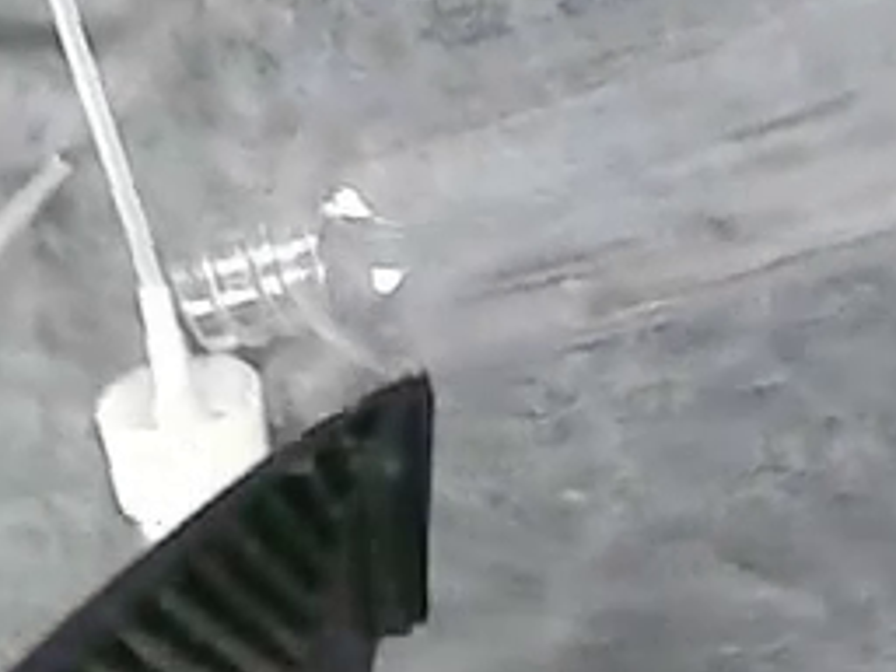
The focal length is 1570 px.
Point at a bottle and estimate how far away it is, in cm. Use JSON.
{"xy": [817, 103], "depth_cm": 23.2}
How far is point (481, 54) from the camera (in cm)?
23.1
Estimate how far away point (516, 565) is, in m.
0.26
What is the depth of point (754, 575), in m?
0.26
